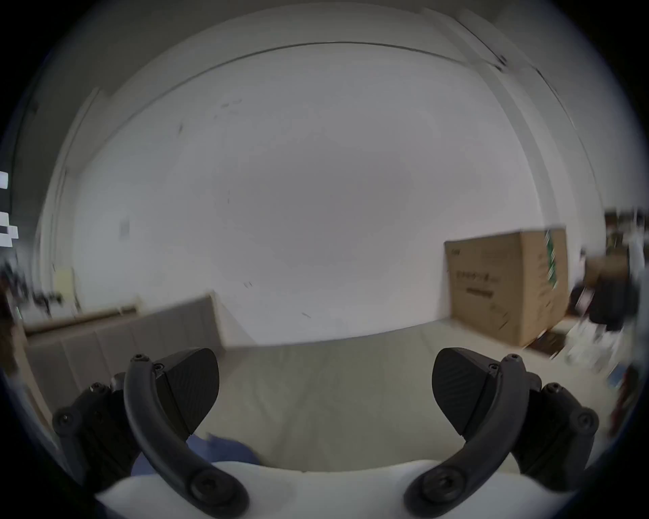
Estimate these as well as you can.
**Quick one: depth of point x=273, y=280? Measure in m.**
Around 1.122 m.

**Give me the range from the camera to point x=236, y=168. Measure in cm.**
The camera is 112.8 cm from point x=236, y=168.

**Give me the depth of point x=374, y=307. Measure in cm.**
Around 110.3 cm.

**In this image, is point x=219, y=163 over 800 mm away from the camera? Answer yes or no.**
Yes.

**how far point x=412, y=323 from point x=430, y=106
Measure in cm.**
I'd say 167.3 cm.

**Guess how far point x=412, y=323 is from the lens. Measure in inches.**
Around 43.0 in.

